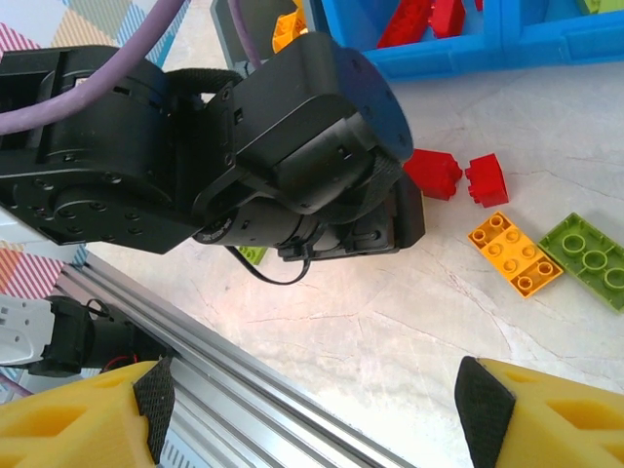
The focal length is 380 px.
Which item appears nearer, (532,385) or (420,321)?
(532,385)

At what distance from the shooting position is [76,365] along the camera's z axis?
1.465 feet

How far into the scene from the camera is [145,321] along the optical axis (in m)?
0.55

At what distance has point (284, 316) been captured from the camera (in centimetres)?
40.6

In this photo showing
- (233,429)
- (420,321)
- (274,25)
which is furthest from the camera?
(274,25)

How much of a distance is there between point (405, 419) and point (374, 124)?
0.25m

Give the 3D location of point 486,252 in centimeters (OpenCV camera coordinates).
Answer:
(13.5, 1.3, 28.9)

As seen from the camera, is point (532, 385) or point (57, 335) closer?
point (532, 385)

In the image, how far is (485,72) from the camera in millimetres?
353

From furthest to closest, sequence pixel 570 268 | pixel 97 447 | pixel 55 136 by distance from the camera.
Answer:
pixel 570 268 > pixel 55 136 > pixel 97 447

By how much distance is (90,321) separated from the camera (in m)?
0.48

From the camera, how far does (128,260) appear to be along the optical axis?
0.61 metres

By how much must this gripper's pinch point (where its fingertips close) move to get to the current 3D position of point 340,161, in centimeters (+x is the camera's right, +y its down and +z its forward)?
(1.2, -6.6, 6.5)

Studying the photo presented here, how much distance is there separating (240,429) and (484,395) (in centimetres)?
37.5

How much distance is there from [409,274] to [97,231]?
0.26 metres

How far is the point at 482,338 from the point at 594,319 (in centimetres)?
7.3

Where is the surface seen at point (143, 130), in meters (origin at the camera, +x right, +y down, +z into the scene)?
(-0.065, -0.042, 0.151)

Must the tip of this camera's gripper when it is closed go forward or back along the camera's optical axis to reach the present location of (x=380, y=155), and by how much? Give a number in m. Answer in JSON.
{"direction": "forward", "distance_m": 0.064}

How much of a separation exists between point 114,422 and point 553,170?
334 millimetres

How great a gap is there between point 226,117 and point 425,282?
23.1 cm

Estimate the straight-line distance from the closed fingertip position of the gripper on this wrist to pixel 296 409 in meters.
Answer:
0.30

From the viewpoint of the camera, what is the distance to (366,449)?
0.32 metres

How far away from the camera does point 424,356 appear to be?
313 mm

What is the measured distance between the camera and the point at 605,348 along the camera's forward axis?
24.9cm

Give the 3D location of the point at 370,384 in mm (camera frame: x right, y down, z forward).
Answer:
(55, 130, 332)

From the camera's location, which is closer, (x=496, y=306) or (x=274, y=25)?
(x=496, y=306)

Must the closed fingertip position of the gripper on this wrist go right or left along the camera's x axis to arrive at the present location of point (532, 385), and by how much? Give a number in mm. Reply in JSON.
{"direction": "right", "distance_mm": 42}
